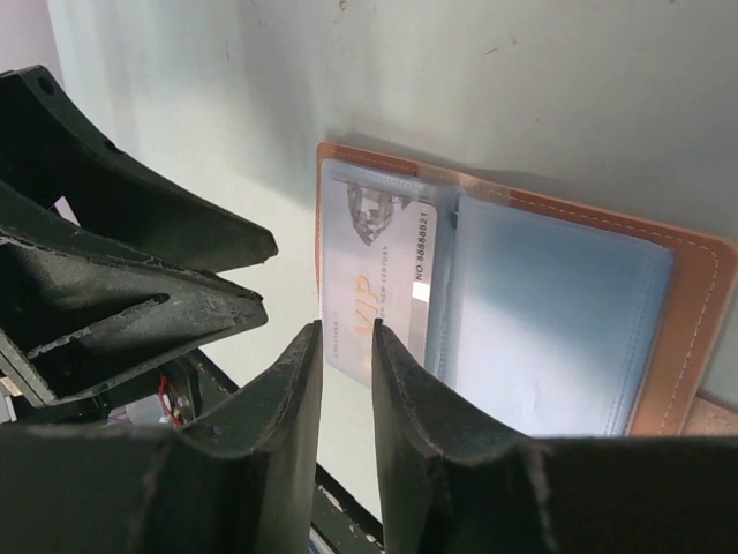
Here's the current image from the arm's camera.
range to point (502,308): 15.3 cm
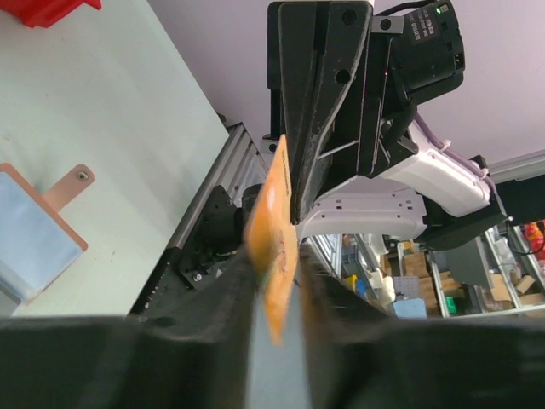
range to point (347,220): 50.4 cm
